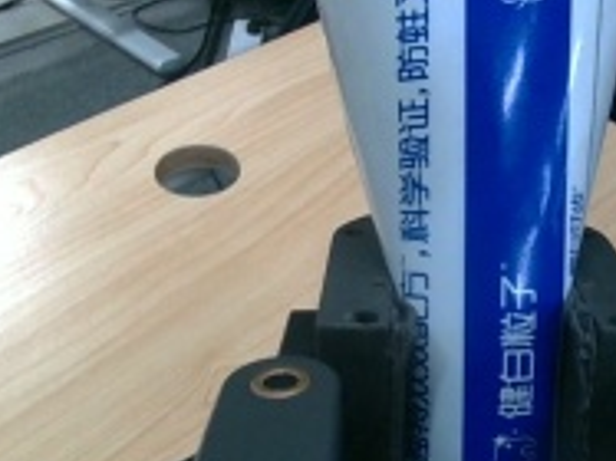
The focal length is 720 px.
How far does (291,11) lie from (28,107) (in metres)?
0.585

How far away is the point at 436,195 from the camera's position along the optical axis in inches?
3.34

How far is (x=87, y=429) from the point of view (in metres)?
0.313

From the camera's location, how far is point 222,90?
505mm

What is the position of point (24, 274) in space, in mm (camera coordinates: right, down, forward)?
(-138, 23, 378)

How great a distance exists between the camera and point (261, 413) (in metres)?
0.071

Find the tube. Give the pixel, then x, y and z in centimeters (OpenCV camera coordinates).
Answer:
(485, 222), at (2.1, -0.1, 8.4)

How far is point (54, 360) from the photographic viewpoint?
1.114ft

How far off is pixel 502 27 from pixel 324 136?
0.395m

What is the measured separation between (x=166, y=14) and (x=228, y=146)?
4.659 feet

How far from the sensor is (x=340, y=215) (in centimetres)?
41.6

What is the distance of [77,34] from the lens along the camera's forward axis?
172.1 cm

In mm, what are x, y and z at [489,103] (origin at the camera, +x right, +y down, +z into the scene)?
(21, -15, 81)

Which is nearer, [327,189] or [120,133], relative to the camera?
[327,189]

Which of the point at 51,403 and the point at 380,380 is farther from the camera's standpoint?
the point at 51,403

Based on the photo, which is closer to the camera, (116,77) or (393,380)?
(393,380)

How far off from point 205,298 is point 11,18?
5.240 feet

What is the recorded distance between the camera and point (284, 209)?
419mm
